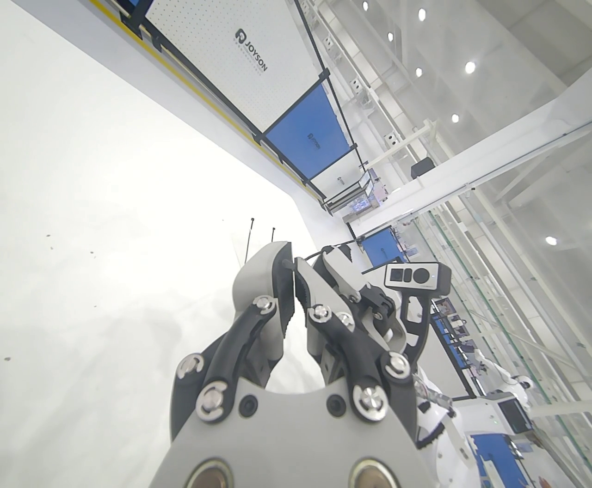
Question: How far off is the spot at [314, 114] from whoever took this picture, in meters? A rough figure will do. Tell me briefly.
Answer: The spot at [314, 114] lies at roughly 2.17 meters from the camera.

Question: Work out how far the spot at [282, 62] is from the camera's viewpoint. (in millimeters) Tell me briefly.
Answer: The distance between the lens and the spot at [282, 62] is 1715 millimeters.

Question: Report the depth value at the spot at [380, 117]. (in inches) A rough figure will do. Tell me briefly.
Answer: Measured from the camera, the spot at [380, 117] is 151 inches away.

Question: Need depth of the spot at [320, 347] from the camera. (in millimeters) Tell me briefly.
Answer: The spot at [320, 347] appears at a camera distance of 86 millimeters.

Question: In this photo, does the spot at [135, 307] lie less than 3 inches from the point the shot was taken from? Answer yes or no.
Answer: no

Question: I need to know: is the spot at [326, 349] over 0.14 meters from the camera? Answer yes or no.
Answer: no

